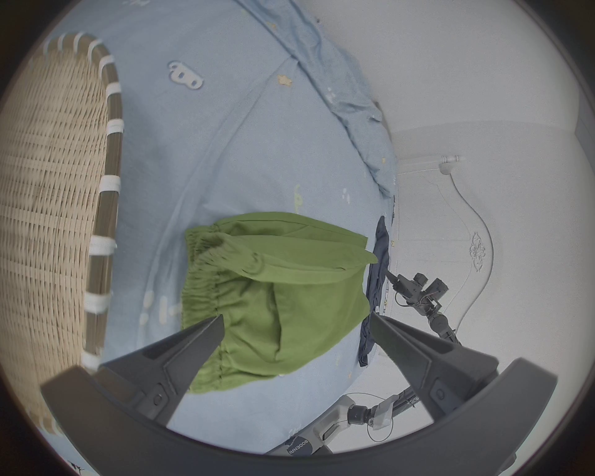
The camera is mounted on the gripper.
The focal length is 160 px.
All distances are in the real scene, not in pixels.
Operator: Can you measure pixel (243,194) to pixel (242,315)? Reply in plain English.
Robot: Around 13.5 cm, point to point.
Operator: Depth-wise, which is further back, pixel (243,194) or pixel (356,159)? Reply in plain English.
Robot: Looks like pixel (356,159).
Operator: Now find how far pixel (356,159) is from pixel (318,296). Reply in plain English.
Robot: Approximately 46.5 cm.
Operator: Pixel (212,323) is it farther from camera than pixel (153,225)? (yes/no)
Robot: No
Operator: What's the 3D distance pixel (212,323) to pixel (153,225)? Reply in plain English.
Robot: Roughly 10.6 cm.
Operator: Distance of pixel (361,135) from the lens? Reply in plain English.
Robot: Its depth is about 46.4 cm.
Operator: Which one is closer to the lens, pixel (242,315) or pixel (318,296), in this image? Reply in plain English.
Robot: pixel (242,315)
